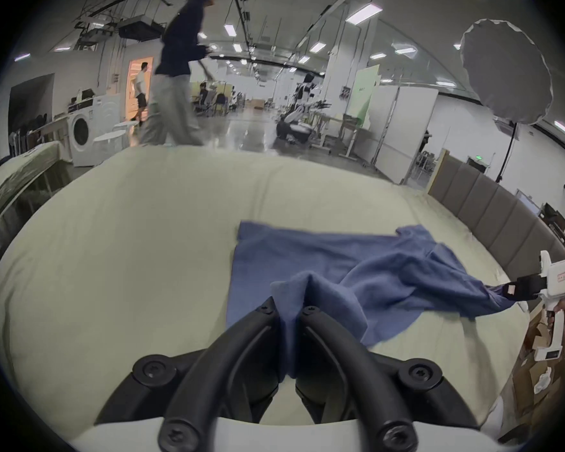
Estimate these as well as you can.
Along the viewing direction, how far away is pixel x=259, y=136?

Around 356 cm.

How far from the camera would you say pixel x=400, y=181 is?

Around 250 cm.

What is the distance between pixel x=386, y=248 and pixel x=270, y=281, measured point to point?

Around 30 cm.

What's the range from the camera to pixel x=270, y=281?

Around 27 cm.

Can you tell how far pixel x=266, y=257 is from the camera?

Around 31 cm.

